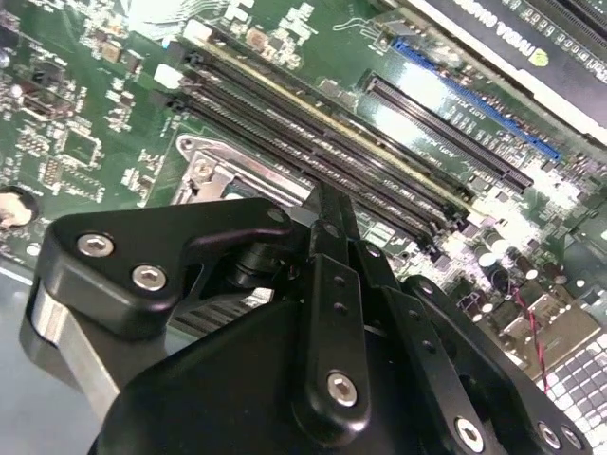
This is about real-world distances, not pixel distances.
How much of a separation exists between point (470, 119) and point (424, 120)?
24mm

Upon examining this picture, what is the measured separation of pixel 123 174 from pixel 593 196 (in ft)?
0.777

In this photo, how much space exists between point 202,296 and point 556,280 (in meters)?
0.187

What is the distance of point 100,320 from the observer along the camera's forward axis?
0.067 meters

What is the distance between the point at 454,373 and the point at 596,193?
6.35 inches

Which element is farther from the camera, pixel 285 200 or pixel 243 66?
pixel 285 200

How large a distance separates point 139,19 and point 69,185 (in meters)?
0.093

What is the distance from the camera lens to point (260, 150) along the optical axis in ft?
0.584

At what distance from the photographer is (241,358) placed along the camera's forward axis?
68 millimetres

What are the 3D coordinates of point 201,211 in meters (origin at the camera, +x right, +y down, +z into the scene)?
(-0.026, -0.003, 0.096)

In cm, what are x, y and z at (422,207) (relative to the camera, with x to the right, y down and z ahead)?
(6.1, -0.9, 18.9)

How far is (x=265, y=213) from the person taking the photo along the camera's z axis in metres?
0.109

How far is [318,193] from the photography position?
150mm

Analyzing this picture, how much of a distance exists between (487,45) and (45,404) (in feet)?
0.991

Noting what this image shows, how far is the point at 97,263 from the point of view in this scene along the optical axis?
0.067 m

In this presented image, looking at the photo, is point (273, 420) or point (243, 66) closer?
point (273, 420)

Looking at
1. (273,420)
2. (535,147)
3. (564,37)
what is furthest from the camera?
(535,147)

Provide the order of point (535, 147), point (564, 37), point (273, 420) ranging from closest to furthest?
point (273, 420), point (564, 37), point (535, 147)

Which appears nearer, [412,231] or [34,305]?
[34,305]

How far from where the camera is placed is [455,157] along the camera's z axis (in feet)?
0.589

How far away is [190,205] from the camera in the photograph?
0.315 ft

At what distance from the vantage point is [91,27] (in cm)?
16.0

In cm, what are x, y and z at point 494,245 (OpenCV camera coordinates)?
(9.8, 1.0, 19.1)
